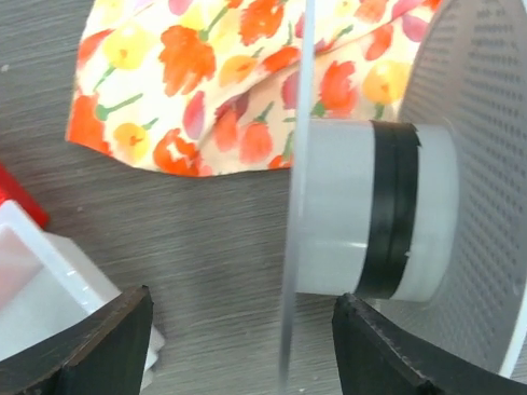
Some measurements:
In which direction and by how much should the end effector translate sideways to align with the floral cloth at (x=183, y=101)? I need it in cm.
Left 4 cm
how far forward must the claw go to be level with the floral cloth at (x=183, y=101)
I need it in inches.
About 8 in
